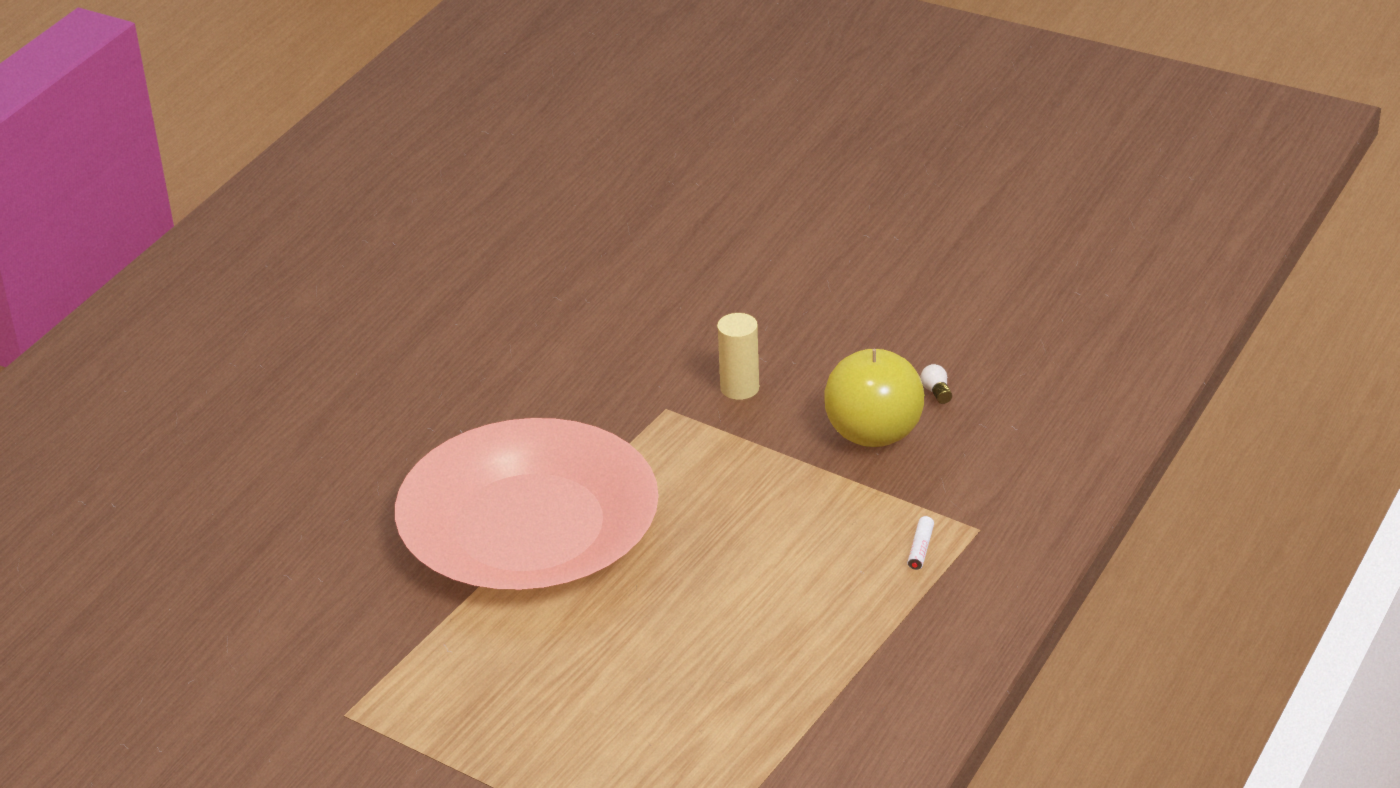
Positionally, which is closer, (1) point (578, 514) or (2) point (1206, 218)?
(1) point (578, 514)

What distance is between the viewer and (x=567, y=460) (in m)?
1.90

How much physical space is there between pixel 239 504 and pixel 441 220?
0.36 meters

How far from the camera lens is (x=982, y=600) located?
178.1 centimetres

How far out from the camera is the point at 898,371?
6.164ft

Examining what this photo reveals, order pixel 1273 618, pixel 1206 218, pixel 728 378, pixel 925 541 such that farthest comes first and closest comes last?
pixel 1273 618 > pixel 1206 218 > pixel 728 378 > pixel 925 541

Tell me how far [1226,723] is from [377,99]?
1196 millimetres

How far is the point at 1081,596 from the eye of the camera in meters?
1.81

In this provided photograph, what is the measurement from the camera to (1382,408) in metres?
3.31

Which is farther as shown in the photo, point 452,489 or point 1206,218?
point 1206,218

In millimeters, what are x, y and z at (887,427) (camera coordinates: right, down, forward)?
(130, 23, 1876)

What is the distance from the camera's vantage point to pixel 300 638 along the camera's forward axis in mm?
1778

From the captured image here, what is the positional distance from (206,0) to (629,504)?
2.58 m

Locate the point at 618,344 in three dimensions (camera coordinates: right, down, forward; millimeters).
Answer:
(-61, -37, 2018)

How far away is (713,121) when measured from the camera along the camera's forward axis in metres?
2.26

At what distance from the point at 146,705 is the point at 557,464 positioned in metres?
0.34

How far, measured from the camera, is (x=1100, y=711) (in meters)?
2.92
